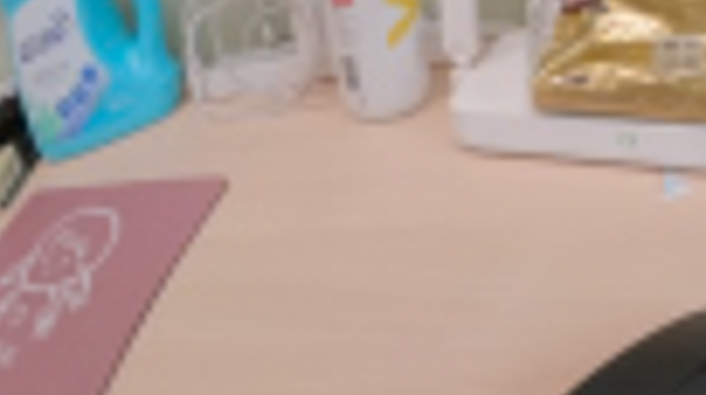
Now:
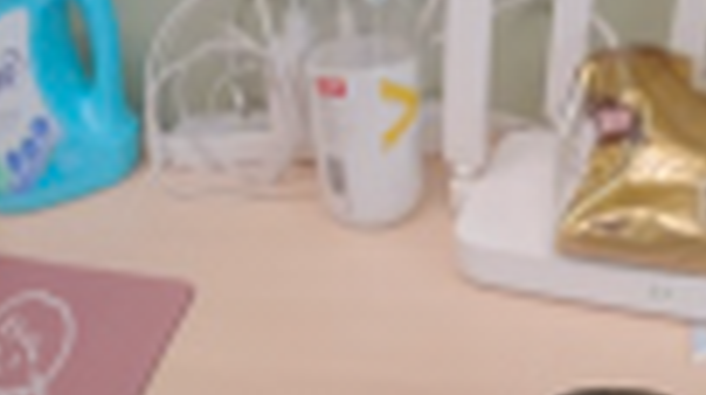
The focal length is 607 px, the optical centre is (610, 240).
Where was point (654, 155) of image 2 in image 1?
[613, 20]
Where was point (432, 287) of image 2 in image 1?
[434, 158]
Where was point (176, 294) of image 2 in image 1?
[212, 186]
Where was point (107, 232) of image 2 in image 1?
[151, 155]
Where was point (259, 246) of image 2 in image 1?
[286, 144]
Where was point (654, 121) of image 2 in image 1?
out of view
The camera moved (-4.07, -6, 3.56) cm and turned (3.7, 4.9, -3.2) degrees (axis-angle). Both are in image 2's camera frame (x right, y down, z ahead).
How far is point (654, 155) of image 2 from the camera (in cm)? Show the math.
Match in image 1: (613, 20)
Lens distortion: too large to triangulate
Depth by eye ~ 29.0 cm
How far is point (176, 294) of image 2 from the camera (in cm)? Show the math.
Match in image 1: (212, 186)
Lens distortion: too large to triangulate
Depth by eye ~ 28.1 cm
